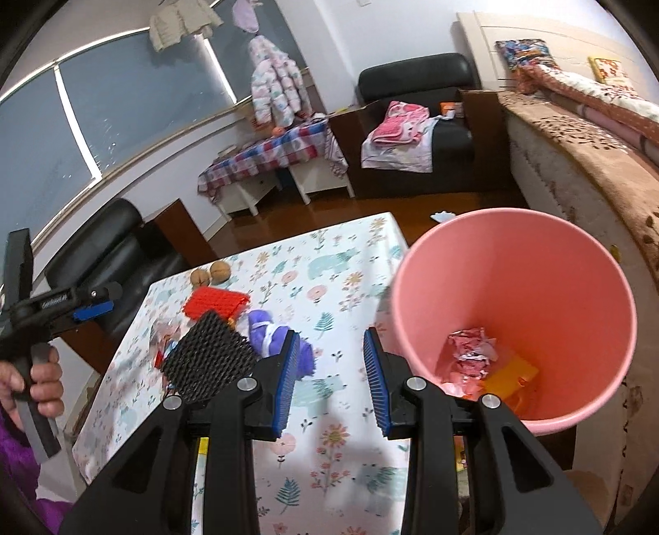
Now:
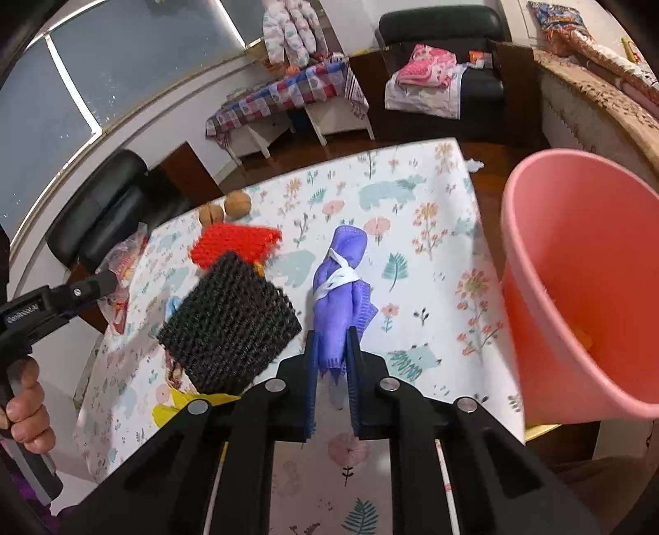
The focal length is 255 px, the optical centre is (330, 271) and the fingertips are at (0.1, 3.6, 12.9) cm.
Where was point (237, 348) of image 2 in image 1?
[214, 376]
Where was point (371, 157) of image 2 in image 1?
[321, 234]
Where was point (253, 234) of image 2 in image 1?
[230, 297]
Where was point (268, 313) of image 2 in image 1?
[236, 353]
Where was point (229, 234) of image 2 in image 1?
[212, 295]
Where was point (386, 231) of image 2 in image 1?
[323, 295]
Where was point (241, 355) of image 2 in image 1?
[216, 380]
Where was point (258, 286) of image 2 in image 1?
[229, 334]
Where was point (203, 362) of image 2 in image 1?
[191, 385]
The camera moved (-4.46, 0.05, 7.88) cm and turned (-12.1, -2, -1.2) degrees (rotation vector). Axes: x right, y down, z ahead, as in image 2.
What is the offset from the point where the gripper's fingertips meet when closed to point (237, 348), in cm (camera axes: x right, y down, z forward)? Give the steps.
Same point in image 1: (214, 376)
Lens distortion: too large to triangulate
Depth by eye ≈ 15.8 cm
Right of the camera ≈ -6.3 cm
Down from the camera ≈ 5.2 cm
From the fingertips = (right, down, depth) - fingertips = (-6.3, 5.2, 15.8) - (0.1, 3.6, 12.9) = (-6.4, 1.6, 2.9) cm
Between the fingers? no
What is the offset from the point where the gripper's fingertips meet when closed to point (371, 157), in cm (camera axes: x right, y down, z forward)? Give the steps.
Same point in image 1: (321, 234)
Lens distortion: too large to triangulate
Depth by eye ≈ 26.8 cm
Right of the camera ≈ 4.7 cm
Down from the camera ≈ -13.1 cm
From the fingertips = (right, down, depth) - fingertips = (4.7, -13.1, 26.8) - (0.1, 3.6, 12.9) = (4.6, -16.7, 13.9) cm
Between the fingers? no
